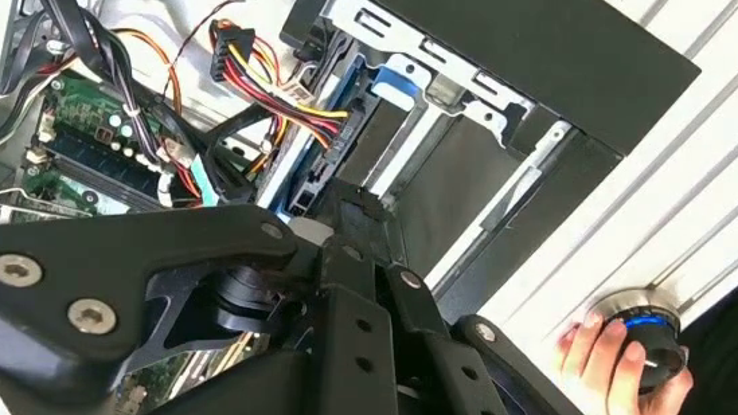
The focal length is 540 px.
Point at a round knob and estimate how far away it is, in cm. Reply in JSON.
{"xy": [651, 333], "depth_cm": 41.6}
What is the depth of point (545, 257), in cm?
42.8
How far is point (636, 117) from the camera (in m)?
0.18
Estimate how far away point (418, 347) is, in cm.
10.3
